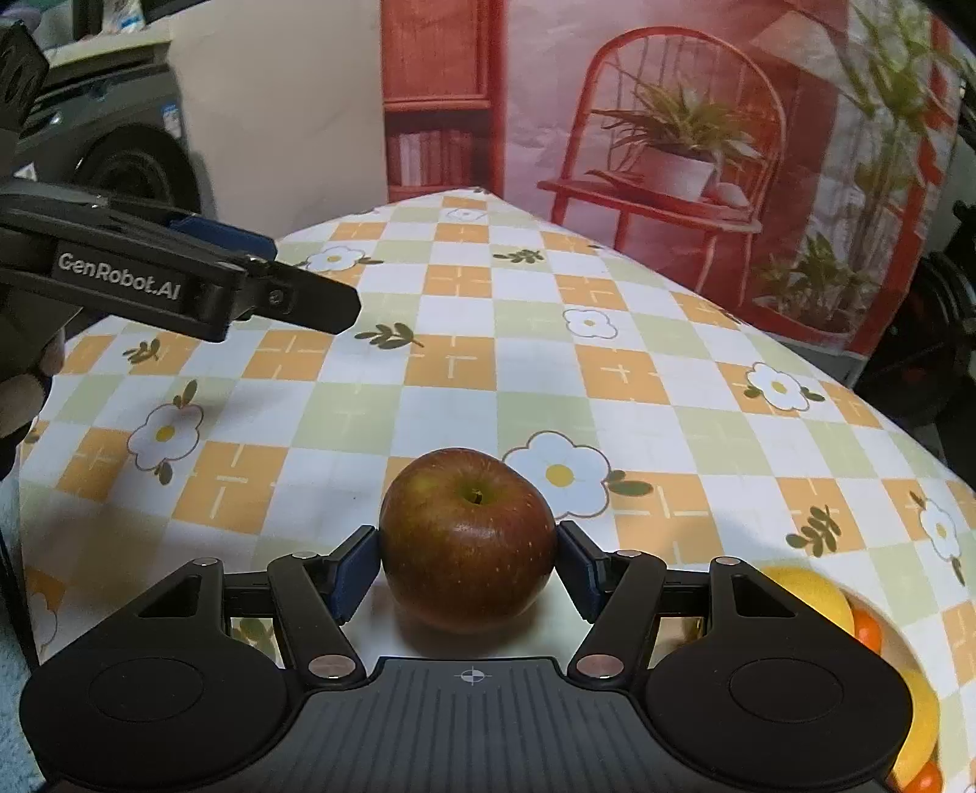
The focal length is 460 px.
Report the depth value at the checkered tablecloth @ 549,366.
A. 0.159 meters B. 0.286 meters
B
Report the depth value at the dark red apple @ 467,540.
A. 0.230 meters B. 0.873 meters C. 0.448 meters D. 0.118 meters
D
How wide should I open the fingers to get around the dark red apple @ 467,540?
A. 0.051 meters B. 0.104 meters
A
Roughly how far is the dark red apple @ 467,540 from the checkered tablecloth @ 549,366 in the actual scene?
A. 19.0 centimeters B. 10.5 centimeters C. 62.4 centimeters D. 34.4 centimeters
A
